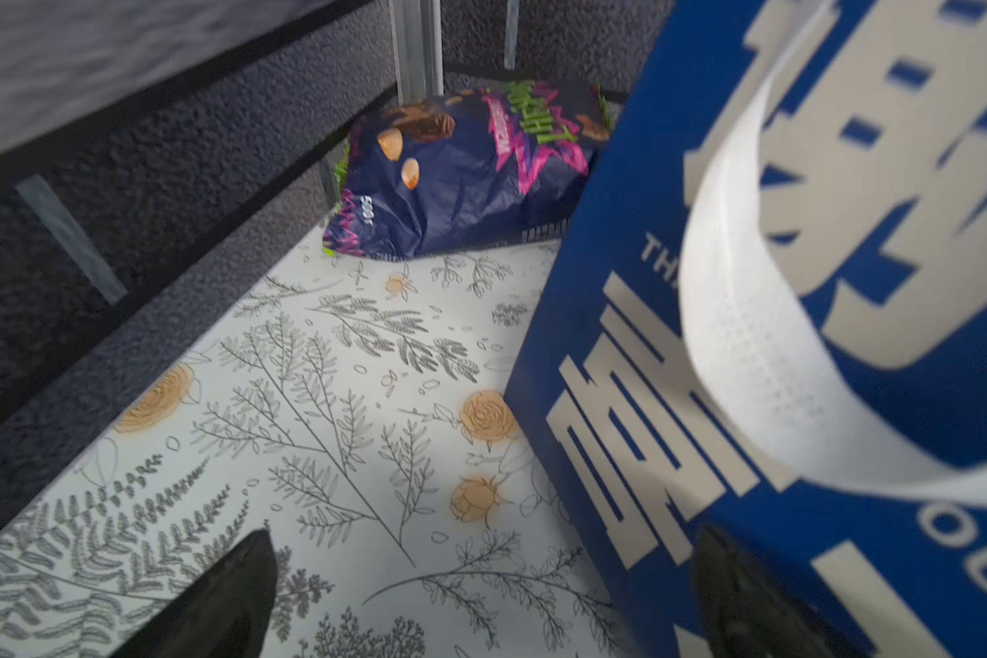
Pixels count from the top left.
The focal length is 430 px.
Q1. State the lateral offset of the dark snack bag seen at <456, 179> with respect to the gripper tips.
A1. Left 1.3 cm.

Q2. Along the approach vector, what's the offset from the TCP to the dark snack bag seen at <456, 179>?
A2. Around 20.9 cm.

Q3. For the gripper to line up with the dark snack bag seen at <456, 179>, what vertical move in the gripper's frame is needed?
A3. Up 3.4 cm.

